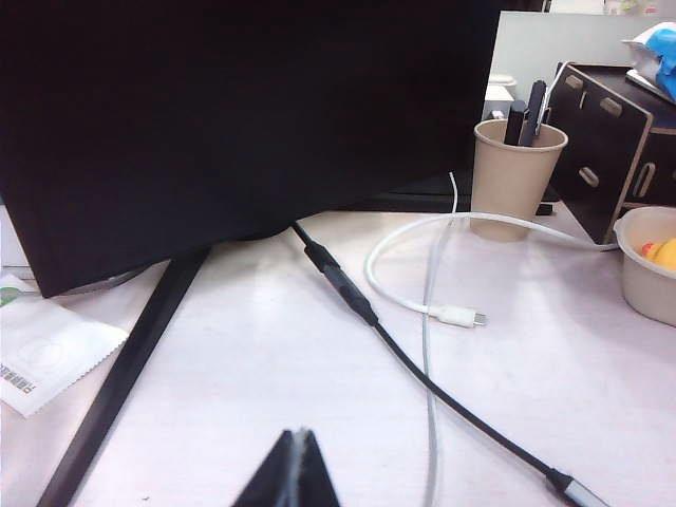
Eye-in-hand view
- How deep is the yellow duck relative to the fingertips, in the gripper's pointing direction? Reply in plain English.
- Something like 25.6 centimeters.
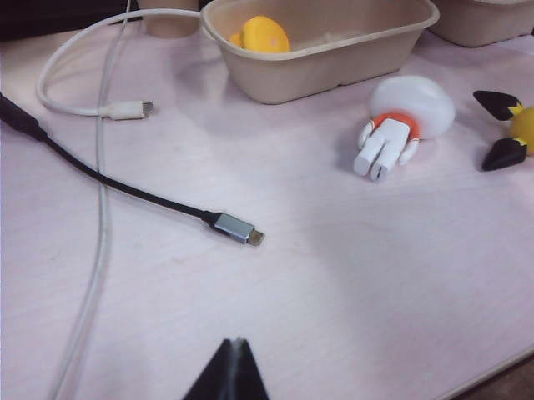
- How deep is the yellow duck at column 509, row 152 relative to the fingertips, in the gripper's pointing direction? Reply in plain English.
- Something like 16.7 centimeters.
